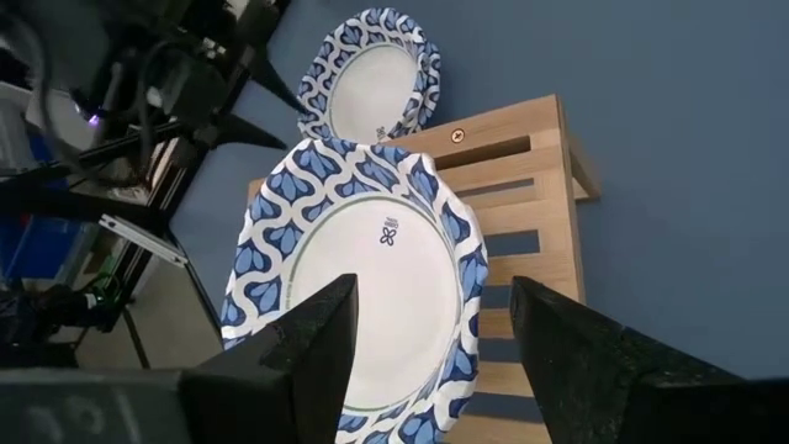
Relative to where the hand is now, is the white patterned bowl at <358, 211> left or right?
left
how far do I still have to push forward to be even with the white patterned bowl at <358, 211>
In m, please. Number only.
0.117
